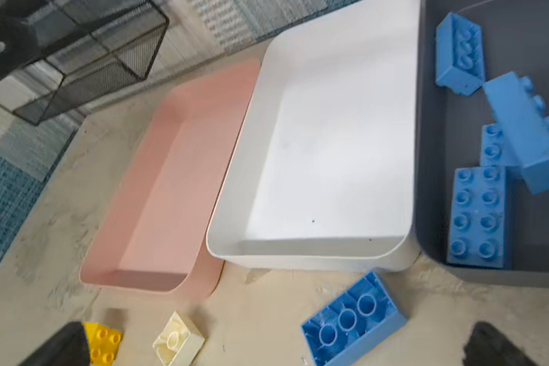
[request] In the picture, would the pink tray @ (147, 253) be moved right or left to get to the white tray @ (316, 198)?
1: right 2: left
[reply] 1
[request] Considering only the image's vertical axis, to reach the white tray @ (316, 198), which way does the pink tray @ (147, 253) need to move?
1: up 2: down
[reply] 1
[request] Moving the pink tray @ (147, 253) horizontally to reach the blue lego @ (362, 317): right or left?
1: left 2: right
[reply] 2
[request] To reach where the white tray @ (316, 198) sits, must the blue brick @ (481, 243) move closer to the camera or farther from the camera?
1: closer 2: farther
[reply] 2
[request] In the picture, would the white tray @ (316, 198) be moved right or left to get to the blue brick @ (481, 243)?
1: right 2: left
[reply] 1
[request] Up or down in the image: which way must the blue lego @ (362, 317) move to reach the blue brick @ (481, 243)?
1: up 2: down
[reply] 1
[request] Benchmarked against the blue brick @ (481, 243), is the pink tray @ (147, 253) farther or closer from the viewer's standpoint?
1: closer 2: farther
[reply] 2
